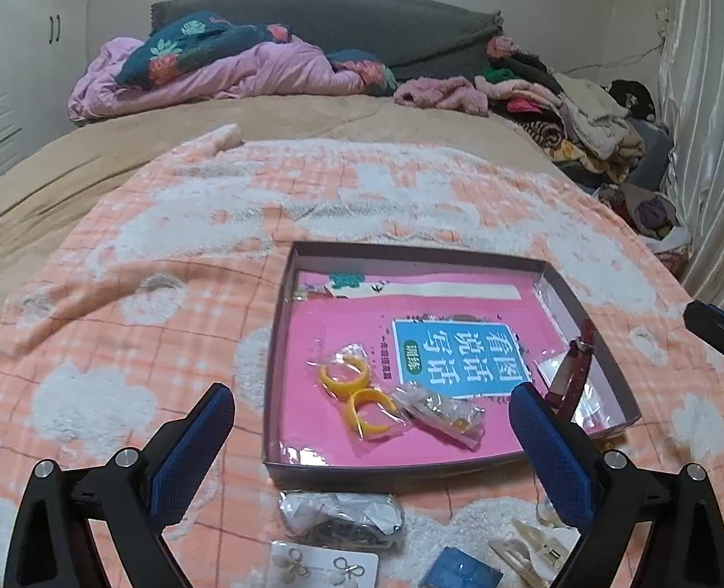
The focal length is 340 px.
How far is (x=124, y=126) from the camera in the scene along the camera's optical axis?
88.6 centimetres

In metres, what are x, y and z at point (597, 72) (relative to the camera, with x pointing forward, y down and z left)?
(1.475, -1.472, -1.547)

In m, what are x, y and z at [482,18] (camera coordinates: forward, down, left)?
(1.435, -1.655, -0.708)

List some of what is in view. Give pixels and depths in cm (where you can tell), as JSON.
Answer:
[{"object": "yellow rings", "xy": [354, 385]}, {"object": "small bag", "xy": [439, 413], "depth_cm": 22.2}, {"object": "earring card", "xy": [322, 572], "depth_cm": 14.9}]

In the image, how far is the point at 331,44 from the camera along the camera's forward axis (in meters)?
1.53

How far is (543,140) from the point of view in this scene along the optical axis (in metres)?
1.34

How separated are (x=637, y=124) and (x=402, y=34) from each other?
146.3 centimetres

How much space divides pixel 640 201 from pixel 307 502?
177.3 cm

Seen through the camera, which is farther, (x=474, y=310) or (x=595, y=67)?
(x=595, y=67)

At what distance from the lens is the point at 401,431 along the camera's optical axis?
9.12 inches

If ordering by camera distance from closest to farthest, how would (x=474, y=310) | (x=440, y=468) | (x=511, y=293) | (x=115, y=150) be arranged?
(x=440, y=468)
(x=474, y=310)
(x=511, y=293)
(x=115, y=150)

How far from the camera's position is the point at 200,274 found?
31.9 cm

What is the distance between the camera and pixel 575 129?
1322mm

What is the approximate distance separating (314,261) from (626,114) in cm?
207.1

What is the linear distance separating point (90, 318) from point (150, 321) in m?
0.08

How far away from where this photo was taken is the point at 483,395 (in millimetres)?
261

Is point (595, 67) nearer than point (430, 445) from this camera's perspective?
No

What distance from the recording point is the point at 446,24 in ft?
4.82
